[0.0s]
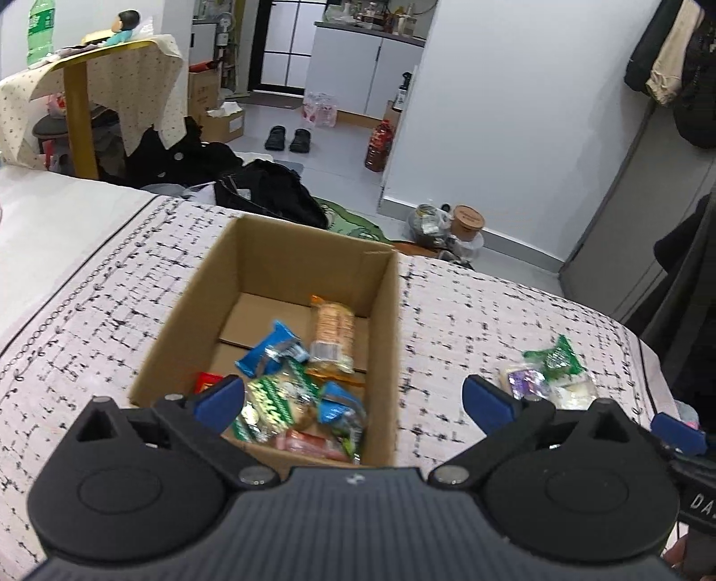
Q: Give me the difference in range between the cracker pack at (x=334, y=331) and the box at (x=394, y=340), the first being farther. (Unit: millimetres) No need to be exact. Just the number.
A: 68
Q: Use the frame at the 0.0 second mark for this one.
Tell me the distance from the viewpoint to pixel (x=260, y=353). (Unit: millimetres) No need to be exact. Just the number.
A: 273
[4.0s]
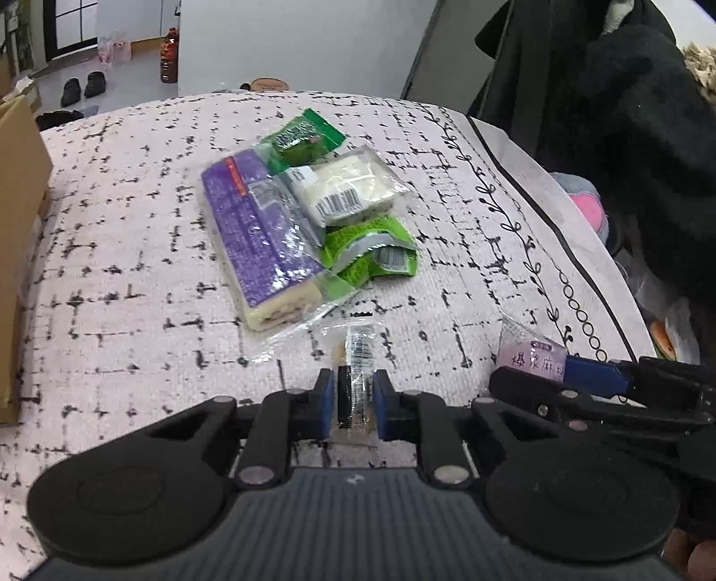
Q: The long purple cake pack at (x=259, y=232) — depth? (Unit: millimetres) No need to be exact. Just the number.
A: 165
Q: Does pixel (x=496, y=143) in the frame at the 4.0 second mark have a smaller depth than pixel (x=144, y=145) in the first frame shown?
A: Yep
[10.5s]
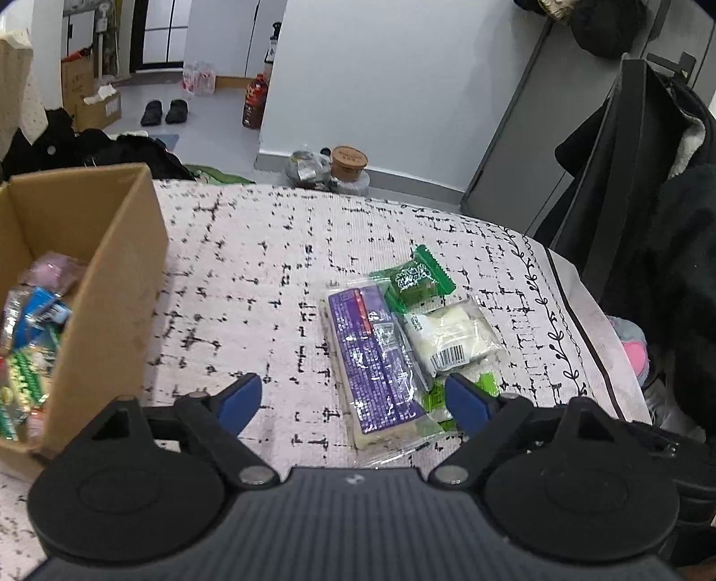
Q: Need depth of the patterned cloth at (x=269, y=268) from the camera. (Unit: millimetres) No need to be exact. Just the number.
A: 275
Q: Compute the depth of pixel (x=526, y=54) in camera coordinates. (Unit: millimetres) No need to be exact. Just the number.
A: 891
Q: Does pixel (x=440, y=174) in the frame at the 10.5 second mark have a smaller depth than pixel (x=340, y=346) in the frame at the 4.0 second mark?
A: Nope
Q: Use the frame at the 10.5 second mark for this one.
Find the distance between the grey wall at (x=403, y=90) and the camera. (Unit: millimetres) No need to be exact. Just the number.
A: 1048
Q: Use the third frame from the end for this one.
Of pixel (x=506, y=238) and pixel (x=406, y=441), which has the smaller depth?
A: pixel (x=406, y=441)
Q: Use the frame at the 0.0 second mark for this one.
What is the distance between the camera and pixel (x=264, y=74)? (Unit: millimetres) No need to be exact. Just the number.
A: 2492
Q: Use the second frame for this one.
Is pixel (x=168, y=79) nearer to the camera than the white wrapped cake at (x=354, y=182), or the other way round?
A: white wrapped cake at (x=354, y=182)
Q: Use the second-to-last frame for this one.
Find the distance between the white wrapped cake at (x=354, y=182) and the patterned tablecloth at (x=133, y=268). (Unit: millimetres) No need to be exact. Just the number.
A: 143
